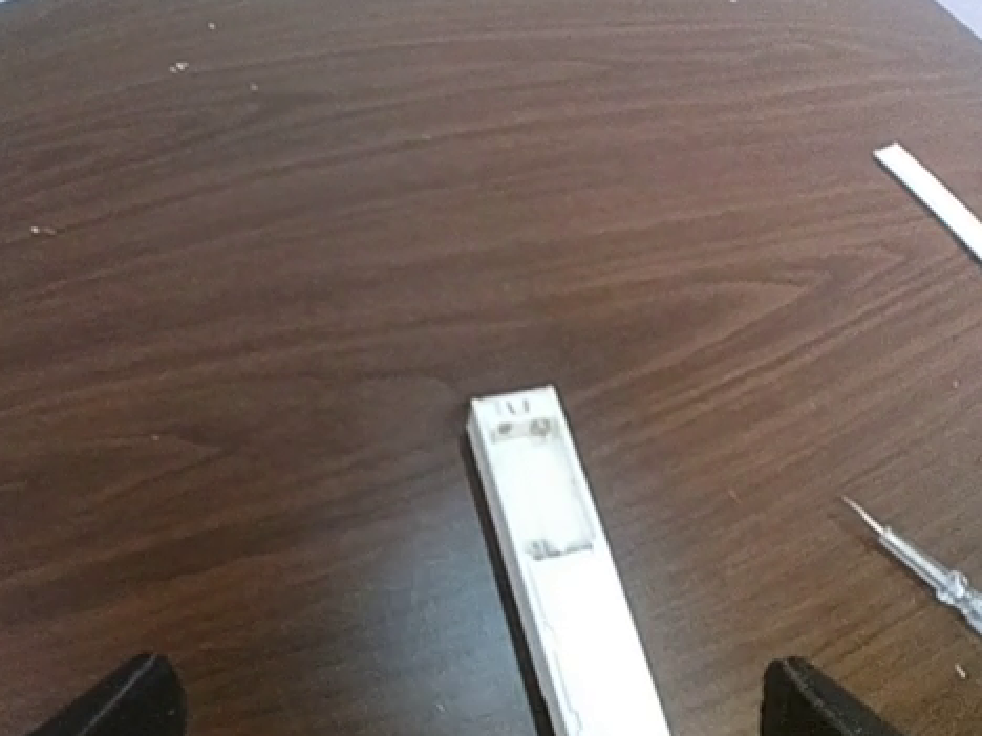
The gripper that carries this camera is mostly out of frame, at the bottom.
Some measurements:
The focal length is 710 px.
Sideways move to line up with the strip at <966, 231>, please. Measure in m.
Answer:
right 0.302
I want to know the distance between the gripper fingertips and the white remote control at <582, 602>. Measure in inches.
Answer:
4.5
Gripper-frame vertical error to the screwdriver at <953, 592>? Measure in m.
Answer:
down 0.099
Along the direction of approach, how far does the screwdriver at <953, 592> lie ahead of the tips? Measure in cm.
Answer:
10.2
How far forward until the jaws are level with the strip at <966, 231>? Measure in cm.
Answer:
28.7
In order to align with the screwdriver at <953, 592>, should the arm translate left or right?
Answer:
right
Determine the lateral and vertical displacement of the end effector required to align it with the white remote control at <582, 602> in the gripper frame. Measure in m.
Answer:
right 0.034, then down 0.067
